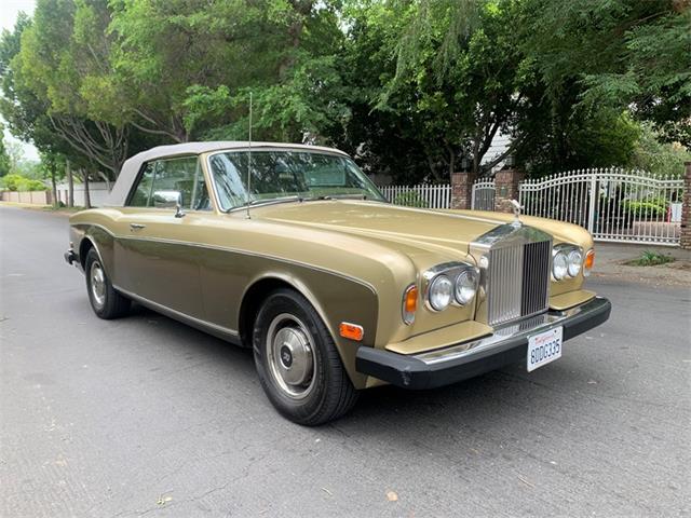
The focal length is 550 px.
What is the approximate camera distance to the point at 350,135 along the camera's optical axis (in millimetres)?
20000

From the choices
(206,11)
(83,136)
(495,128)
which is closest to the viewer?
(206,11)

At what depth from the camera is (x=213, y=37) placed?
14.7m

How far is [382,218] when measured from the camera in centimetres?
384

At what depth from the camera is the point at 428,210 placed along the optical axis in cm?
430

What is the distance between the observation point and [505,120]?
18.0m

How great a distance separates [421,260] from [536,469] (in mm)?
1193

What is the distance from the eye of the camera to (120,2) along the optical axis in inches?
643

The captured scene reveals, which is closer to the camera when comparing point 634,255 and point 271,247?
point 271,247

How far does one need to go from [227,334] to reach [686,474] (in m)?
2.77

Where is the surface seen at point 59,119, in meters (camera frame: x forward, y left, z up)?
(28.42, 14.86, 7.27)

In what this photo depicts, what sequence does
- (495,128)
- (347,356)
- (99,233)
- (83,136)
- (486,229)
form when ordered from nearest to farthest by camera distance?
(347,356), (486,229), (99,233), (495,128), (83,136)

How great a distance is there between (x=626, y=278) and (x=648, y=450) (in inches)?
261

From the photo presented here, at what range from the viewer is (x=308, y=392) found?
320 cm

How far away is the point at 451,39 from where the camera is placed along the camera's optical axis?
10.3 m

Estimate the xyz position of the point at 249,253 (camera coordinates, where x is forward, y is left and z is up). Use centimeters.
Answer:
(348, 61, 4)

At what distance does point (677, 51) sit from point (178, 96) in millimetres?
13361

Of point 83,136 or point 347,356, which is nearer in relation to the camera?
point 347,356

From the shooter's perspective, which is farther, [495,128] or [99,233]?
[495,128]

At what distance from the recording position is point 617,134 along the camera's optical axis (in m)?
18.7

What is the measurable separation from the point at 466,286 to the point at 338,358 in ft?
2.62

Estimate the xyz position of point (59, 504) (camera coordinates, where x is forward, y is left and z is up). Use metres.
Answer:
(2.54, 1.33, -1.14)

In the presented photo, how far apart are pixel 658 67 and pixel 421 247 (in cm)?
803
